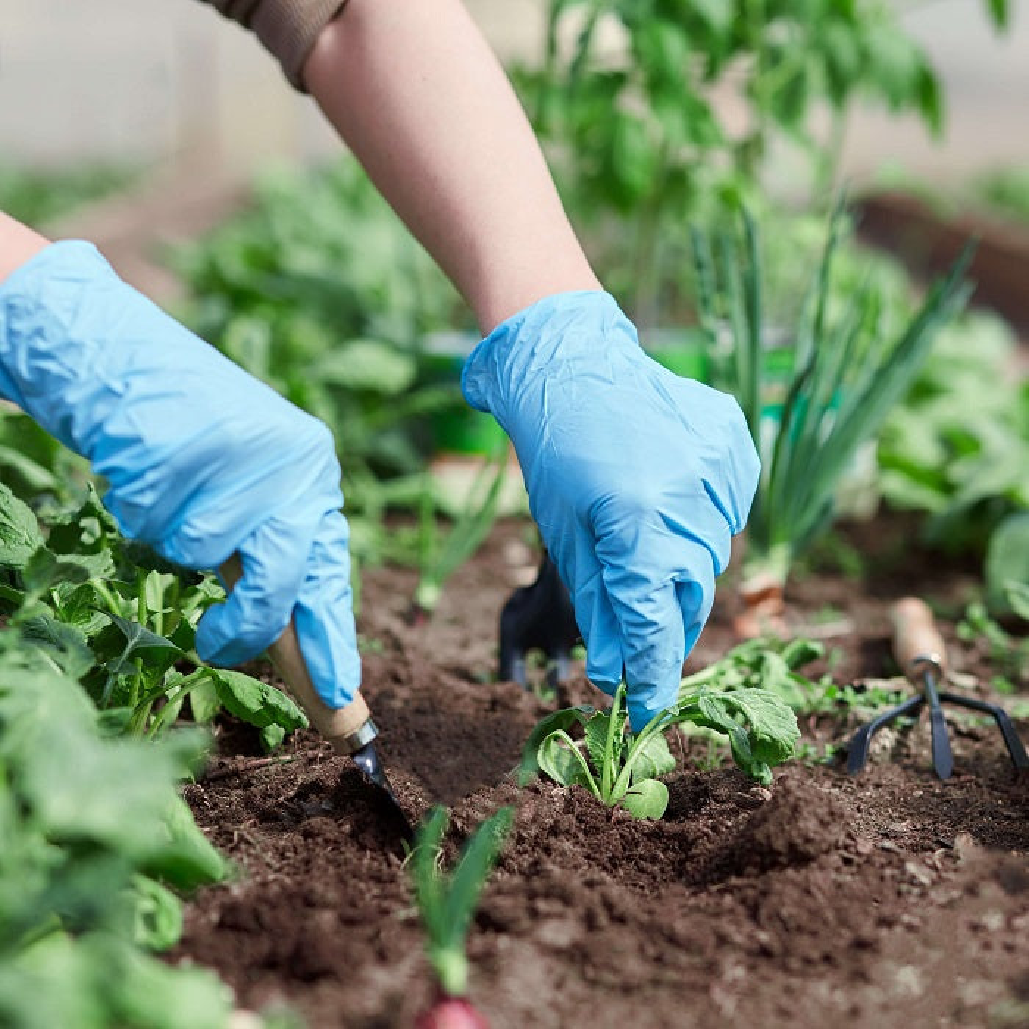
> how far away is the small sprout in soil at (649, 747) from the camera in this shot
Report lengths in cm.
84.7 centimeters.
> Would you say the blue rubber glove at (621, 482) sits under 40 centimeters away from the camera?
No.
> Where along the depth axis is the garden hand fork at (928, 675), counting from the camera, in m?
0.947 meters.
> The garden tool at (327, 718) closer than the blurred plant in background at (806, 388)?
Yes.
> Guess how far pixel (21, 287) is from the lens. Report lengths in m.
0.776 meters.
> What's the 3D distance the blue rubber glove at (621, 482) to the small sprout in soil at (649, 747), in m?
0.116 meters.
